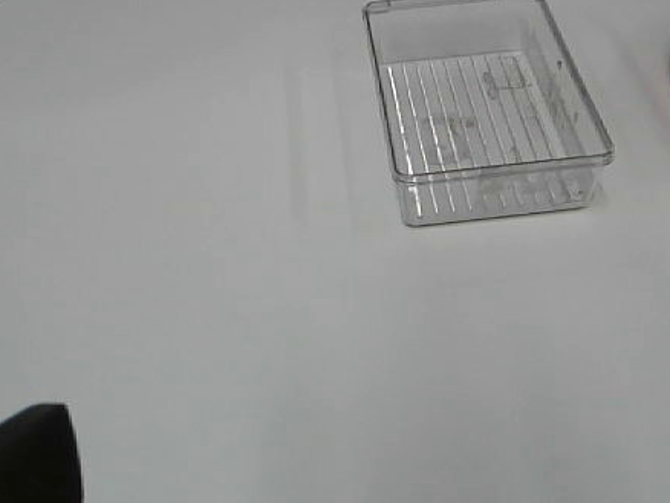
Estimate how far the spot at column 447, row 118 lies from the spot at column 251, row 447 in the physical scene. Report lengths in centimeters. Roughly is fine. 28 cm.
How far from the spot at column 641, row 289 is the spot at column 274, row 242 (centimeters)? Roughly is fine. 22 cm.
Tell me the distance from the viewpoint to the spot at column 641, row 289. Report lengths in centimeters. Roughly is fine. 43 cm.
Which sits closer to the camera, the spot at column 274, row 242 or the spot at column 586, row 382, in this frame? The spot at column 586, row 382.
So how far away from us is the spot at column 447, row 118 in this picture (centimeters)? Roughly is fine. 54 cm.
